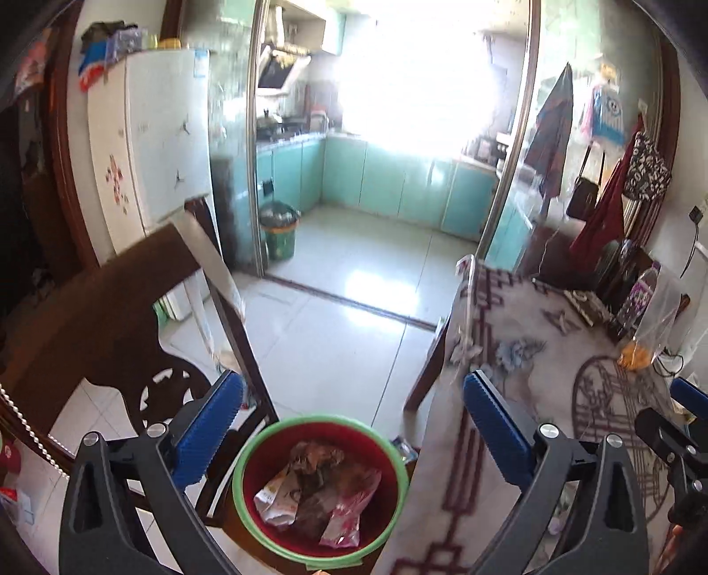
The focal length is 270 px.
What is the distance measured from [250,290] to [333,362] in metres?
0.74

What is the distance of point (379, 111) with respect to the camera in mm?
2396

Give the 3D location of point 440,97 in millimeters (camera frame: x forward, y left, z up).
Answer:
(2083, -863, 2004)

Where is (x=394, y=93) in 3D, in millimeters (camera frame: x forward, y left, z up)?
(2228, -414, 2138)

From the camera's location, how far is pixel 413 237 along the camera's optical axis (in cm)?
237.3

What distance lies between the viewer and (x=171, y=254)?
0.30m

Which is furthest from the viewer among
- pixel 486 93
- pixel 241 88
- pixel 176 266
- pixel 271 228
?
pixel 486 93

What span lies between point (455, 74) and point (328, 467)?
3.08m

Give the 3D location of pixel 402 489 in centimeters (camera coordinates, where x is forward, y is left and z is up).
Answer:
(29.9, -6.5, -26.0)

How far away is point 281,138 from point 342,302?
1.44 m

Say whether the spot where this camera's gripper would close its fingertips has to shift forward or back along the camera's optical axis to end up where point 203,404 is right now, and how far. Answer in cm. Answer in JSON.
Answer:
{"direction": "back", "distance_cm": 5.0}

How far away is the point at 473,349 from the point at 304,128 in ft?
8.95

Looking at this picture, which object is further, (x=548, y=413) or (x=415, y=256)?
(x=415, y=256)

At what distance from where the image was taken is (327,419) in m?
0.40

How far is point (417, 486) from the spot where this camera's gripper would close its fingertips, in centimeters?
25.4

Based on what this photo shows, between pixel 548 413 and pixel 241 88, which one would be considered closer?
pixel 548 413

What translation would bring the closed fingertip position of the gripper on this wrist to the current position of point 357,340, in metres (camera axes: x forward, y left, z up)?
(1.271, -0.016, -0.185)

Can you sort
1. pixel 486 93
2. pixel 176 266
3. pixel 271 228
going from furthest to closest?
pixel 486 93 → pixel 271 228 → pixel 176 266

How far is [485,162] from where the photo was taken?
2.18 m

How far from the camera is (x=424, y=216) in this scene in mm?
2491

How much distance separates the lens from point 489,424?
8.3cm

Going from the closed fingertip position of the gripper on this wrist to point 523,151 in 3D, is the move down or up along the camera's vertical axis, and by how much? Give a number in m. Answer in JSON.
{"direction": "up", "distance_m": 0.619}

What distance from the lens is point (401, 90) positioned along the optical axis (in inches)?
85.87

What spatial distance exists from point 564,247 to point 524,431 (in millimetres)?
1242

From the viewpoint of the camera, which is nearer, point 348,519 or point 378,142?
point 348,519

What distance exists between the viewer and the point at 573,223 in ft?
2.82

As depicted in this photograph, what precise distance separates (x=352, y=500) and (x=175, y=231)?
497 millimetres
